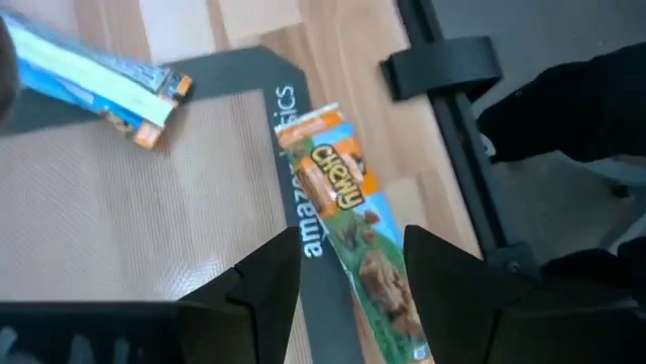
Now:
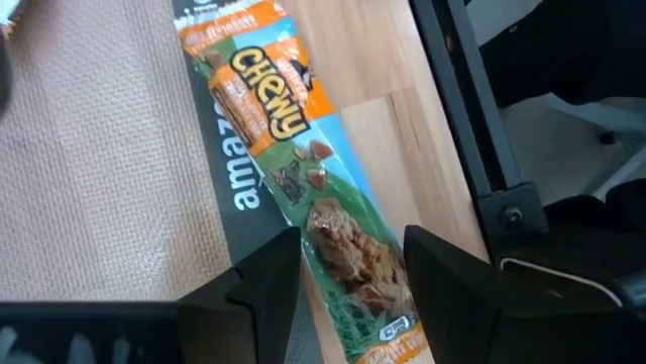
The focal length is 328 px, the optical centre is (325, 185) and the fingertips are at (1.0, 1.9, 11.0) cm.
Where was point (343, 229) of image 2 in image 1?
[387, 273]
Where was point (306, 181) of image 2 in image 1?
[361, 238]
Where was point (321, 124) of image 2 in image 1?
[372, 198]
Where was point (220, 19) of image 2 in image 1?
[301, 124]
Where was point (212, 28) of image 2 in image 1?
[296, 130]
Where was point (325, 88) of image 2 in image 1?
[371, 169]
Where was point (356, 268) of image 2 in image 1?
[396, 302]
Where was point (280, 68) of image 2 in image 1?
[344, 159]
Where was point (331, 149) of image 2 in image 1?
[379, 216]
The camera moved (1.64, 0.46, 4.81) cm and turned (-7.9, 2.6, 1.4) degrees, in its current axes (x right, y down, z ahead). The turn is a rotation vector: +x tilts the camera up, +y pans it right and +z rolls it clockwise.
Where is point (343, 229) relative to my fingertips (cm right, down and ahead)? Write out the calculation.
In image 1: (387, 273)
Lens distortion: small
Without the rotation = (387, 273) rotated by (7.9, -2.6, -1.4) degrees = (372, 224)
Shift in x = 372 - 343 = 29 px
Pixels from centre = 372 - 325 = 47 px
Depth = (focal length * move right - pixels from centre * move ahead) / shift = (328 * 1.64 - 47 * 4.81) / 29 = (537.92 - 226.07) / 29 = 311.85 / 29 = 10.8 cm
Right of the camera = (x - centre x) * depth / focal length = (343 - 325) * 10.8 / 328 = 0.6 cm
Down from the camera = (y - centre y) * depth / focal length = (229 - 185) * 10.8 / 328 = 1.4 cm
From the fingertips = (right, down, depth) - fingertips = (0.6, 1.4, 10.8) - (1.0, 1.9, 11.0) = (-0.4, -0.5, -0.2) cm
Would the fingertips close on that exact spot? yes
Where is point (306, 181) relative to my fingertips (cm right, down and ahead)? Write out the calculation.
In image 1: (361, 238)
Lens distortion: small
Without the rotation = (361, 238) rotated by (7.9, -2.6, -1.4) degrees = (346, 192)
Shift in x = 346 - 306 = 40 px
Pixels from centre = 346 - 325 = 21 px
Depth = (focal length * move right - pixels from centre * move ahead) / shift = (328 * 1.64 - 21 * 4.81) / 40 = (537.92 - 101.01) / 40 = 436.91 / 40 = 10.9 cm
Right of the camera = (x - centre x) * depth / focal length = (306 - 325) * 10.9 / 328 = -0.6 cm
Down from the camera = (y - centre y) * depth / focal length = (181 - 185) * 10.9 / 328 = -0.1 cm
From the fingertips = (right, down, depth) - fingertips = (-0.6, -0.1, 10.9) - (1.0, 1.9, 11.0) = (-1.6, -2.0, -0.1) cm
Would the fingertips close on that exact spot? no
